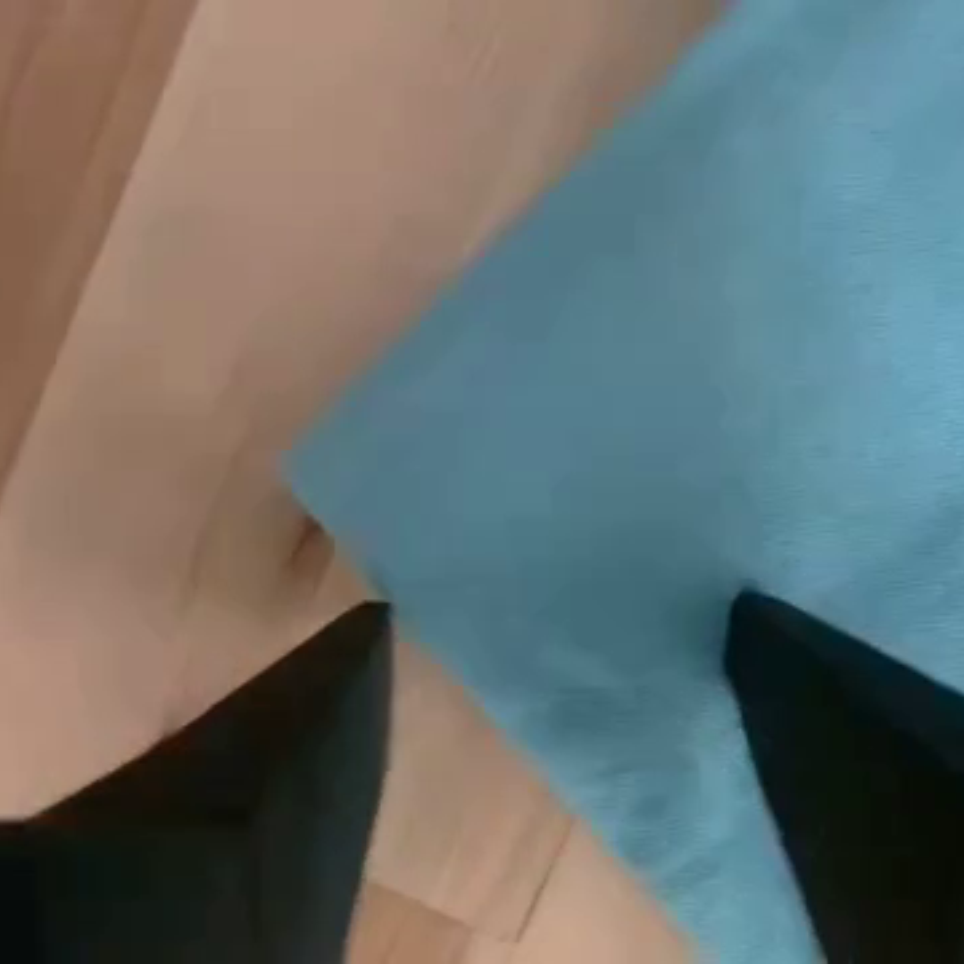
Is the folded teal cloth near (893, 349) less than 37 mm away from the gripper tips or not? Nope.
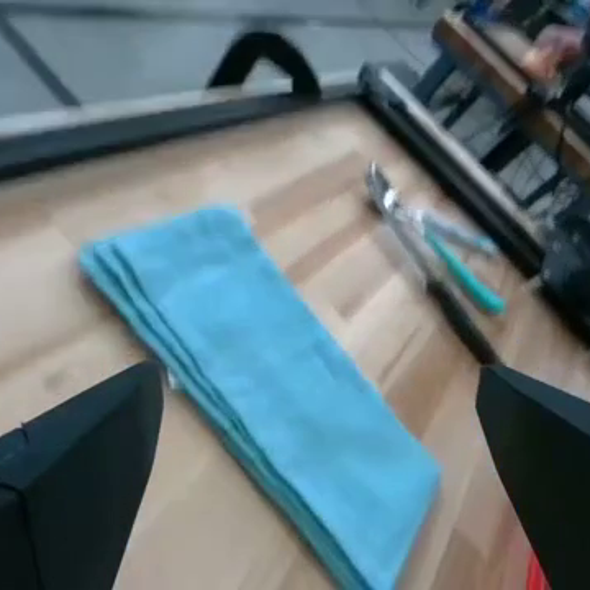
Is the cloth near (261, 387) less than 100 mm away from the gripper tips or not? Nope.
